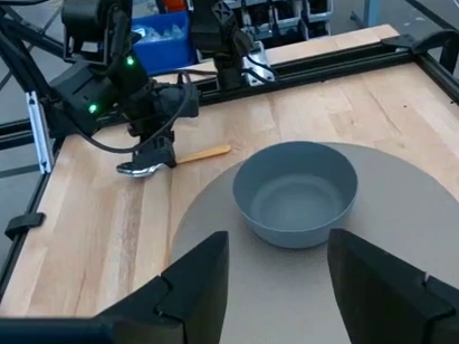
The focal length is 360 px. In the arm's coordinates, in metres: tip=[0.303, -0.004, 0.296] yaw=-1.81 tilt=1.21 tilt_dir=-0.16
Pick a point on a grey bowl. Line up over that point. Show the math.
Grey bowl: at (297, 179)
Going straight down, the gripper lands: below the image
Gap right in the image ≈ 0.013 m
Gap up in the image ≈ 0.331 m
Image right, in the arm's axes = (cos(yaw), sin(yaw)) = (cos(-1.81), sin(-1.81)) = (-0.237, -0.972)
Image up, in the arm's axes = (-sin(yaw), cos(yaw)) = (0.972, -0.237)
Move = gap right * image right + gap up * image up = 0.013 * (-0.237, -0.972) + 0.331 * (0.972, -0.237) = (0.319, -0.091) m
Target = tip + move = (0.303, -0.004) + (0.319, -0.091) = (0.622, -0.095) m
Distance to move = sqrt(0.319^2 + (-0.091)^2) = 0.332 m
Lined up to begin with (within 0.02 m)? 0.332 >= 0.02, so no
